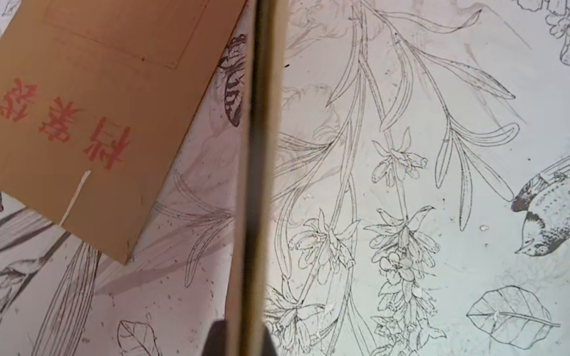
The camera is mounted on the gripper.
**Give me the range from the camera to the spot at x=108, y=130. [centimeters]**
Roughly 37.6 cm.

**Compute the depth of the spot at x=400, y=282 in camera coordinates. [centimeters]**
Somewhere near 32.5 cm.

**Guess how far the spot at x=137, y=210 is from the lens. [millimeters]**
Close to 357 mm.

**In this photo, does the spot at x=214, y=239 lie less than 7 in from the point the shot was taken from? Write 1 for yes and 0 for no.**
0

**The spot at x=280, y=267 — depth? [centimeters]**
I'd say 33.6 cm.

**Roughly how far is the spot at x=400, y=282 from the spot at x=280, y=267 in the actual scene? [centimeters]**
Looks like 8.3 cm.

